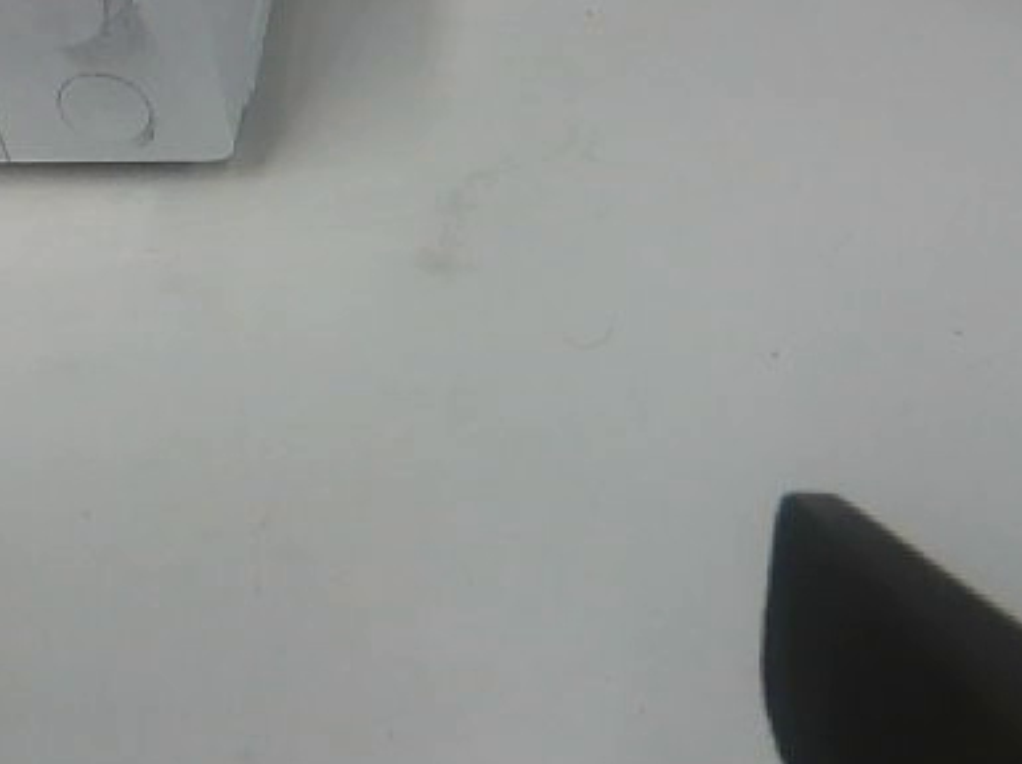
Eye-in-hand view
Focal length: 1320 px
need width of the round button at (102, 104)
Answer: ~34 millimeters.
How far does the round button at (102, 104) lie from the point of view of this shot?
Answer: ~510 millimeters.
